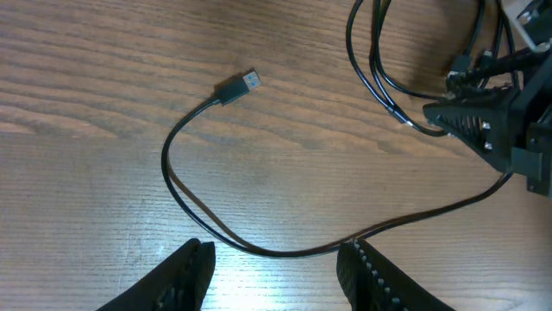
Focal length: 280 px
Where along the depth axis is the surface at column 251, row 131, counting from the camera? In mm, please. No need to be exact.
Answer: 256 millimeters.
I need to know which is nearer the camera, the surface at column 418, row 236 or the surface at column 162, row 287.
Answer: The surface at column 162, row 287.
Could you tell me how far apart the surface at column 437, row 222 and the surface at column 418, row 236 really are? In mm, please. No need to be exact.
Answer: 28 millimeters.
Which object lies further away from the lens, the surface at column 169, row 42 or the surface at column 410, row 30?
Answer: The surface at column 410, row 30.
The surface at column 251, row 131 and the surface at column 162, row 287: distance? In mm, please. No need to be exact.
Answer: 199 millimeters.
